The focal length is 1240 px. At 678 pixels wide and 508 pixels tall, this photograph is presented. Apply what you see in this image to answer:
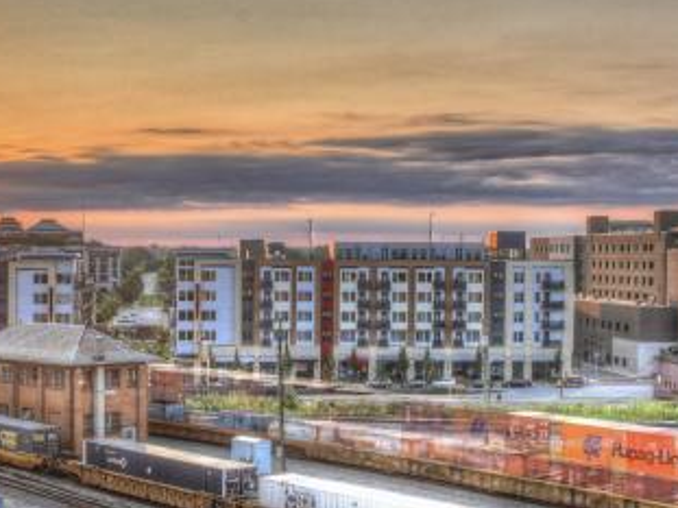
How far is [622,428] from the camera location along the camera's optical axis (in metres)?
50.9

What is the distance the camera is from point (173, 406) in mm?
71223

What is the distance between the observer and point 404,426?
7134 centimetres

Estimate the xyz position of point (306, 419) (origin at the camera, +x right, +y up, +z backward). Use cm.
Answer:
(-189, -984, -7403)

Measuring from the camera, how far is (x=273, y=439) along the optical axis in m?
65.3

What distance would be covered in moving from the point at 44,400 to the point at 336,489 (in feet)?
75.4

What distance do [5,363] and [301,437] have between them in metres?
15.9

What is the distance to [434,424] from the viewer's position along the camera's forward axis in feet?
231

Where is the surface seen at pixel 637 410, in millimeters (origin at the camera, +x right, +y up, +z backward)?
(18870, -9945, -77728)

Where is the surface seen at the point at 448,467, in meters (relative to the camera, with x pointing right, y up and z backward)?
(4.87, -9.51, -55.19)

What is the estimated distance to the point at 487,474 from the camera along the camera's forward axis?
5323 centimetres

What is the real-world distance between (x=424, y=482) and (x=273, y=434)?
13.1 meters

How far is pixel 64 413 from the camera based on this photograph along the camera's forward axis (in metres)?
60.9

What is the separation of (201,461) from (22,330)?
20235 mm

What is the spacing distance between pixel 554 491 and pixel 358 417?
28.7 metres

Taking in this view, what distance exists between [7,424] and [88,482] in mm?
7419

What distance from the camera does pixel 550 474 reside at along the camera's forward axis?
52.5 meters

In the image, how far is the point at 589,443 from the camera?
171 feet
